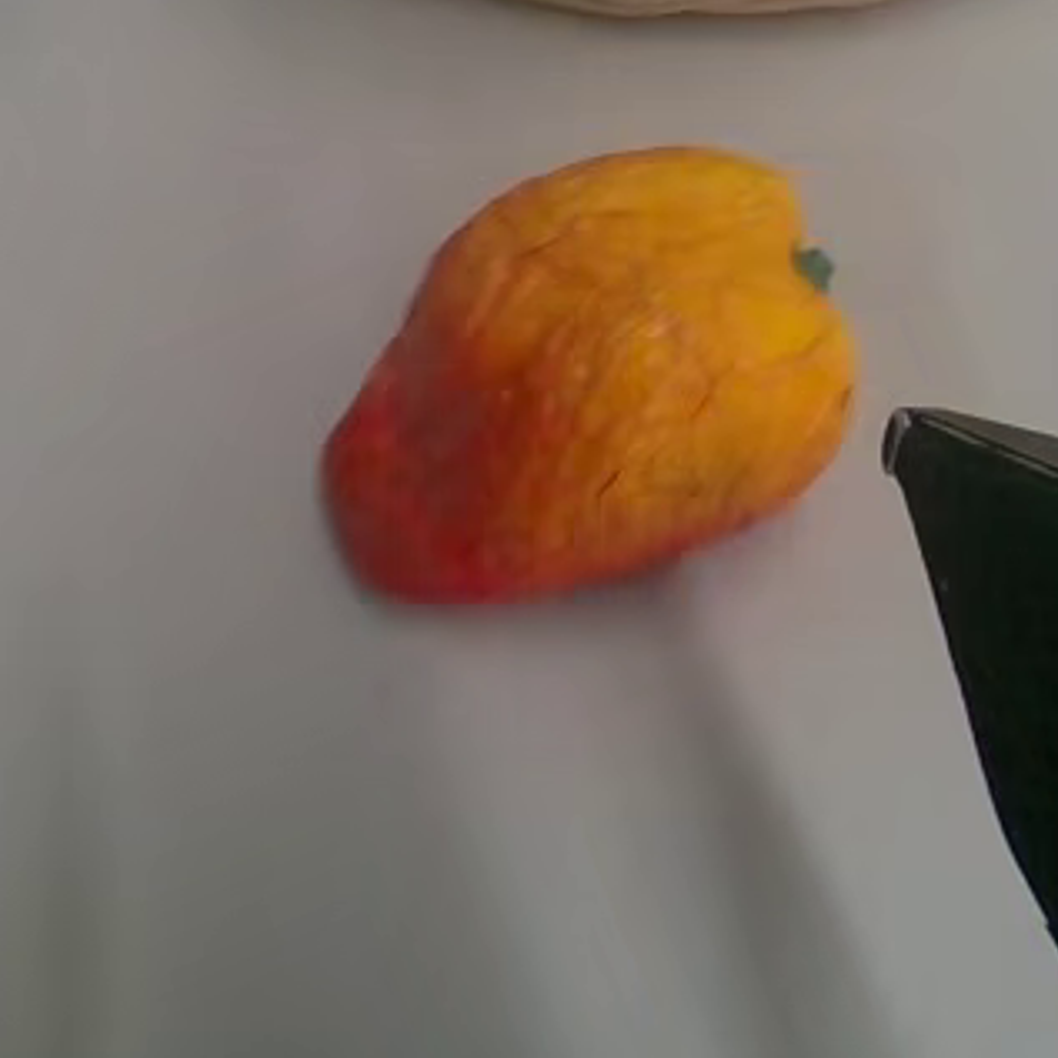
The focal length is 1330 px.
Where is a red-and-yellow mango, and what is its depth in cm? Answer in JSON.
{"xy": [592, 372], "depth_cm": 14.6}
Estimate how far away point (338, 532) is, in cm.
19.2
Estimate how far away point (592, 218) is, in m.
0.15
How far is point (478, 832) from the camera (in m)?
0.17
